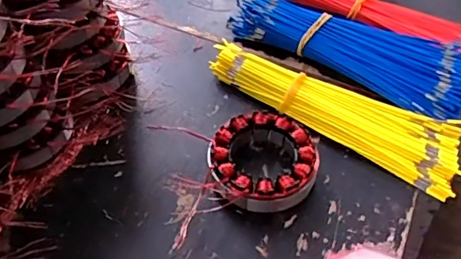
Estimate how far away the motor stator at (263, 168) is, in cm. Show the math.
Edge pixels: (207, 162), (319, 162)
Actual span ≈ 9.5 cm
Apparent span = 319 - 207 = 112 px
Focal length ≈ 470 px
Distance = focal length * actual span / apparent span = 470 * 9.5 / 112 = 39.9 cm
